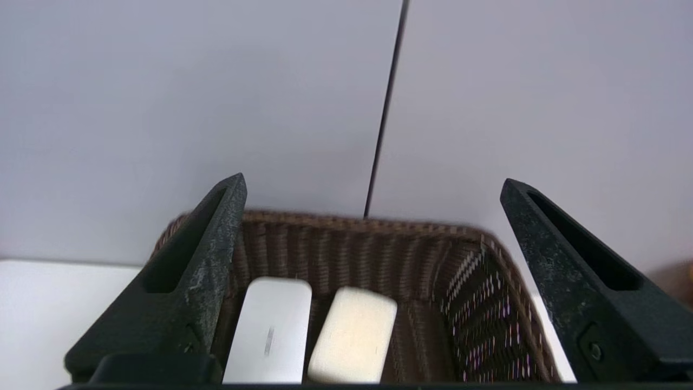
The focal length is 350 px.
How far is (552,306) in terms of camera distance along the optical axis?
3.58 inches

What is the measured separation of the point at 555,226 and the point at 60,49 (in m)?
0.294

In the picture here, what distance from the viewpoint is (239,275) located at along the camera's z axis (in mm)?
346

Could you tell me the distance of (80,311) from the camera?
0.345m

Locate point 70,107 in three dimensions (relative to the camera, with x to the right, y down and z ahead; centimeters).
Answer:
(-20.1, -6.6, 25.2)

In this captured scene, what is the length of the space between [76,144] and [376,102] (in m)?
0.238

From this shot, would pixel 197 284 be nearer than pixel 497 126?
Yes

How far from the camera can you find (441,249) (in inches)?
12.88

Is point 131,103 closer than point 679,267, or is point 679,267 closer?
point 131,103

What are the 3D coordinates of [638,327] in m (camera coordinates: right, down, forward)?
(0.055, 0.024, 0.065)

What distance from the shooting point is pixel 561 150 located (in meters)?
0.270

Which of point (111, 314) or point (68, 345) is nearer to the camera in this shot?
point (111, 314)

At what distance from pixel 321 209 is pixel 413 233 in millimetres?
86

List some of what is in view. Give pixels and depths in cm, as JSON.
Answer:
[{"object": "small white bar", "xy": [354, 336], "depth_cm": 30.6}, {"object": "flat white case", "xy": [270, 331], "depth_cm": 29.9}]

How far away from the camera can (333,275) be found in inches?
13.69

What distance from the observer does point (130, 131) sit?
0.869ft

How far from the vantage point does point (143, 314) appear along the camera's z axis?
6.7 centimetres
